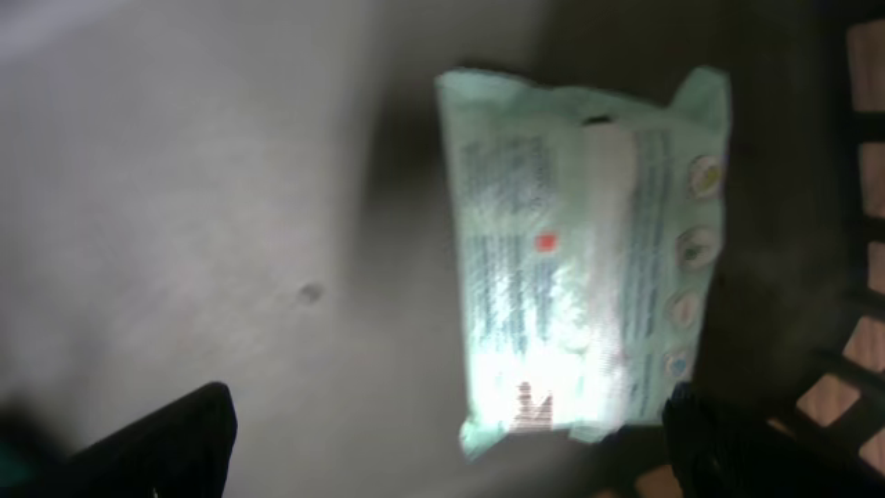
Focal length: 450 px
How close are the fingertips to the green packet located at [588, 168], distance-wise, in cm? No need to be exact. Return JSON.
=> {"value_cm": 7}
